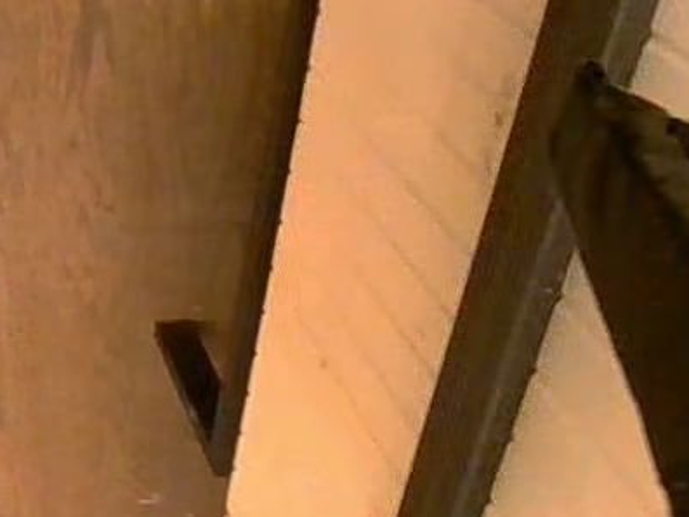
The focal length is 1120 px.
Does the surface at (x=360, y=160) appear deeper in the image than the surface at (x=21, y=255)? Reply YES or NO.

NO

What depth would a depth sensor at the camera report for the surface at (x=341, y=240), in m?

about 0.38 metres

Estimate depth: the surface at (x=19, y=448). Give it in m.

about 0.59 metres

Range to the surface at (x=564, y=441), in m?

about 0.26 metres

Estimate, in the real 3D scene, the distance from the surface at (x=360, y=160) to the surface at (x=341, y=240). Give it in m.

about 0.03 metres

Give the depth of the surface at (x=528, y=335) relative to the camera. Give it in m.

about 0.27 metres

